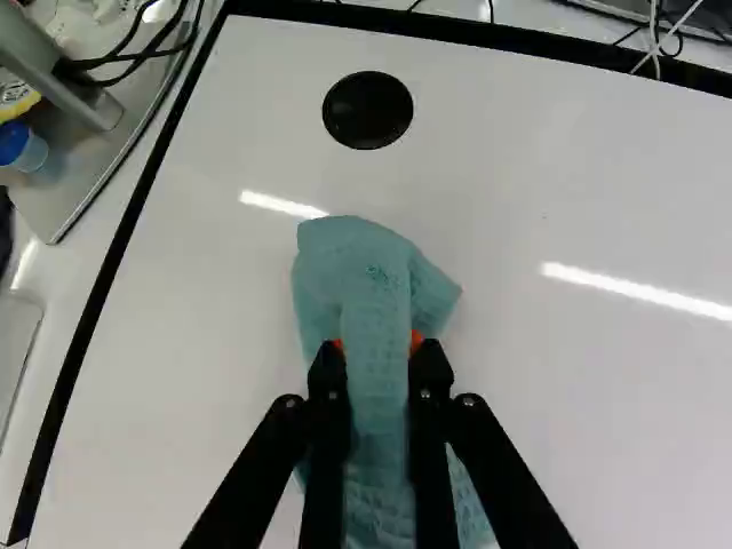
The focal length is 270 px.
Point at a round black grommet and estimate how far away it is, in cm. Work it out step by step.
Position in the image: (366, 111)
Opposite edges: (321, 110), (413, 110)
Apparent size = 413 - 321 = 92 px
Actual size ≈ 9.0 cm
Depth = focal length × actual size / apparent size = 270 × 9.0 / 92 = 26.4 cm
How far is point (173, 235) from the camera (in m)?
0.250
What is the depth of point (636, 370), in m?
0.211
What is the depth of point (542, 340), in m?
0.219
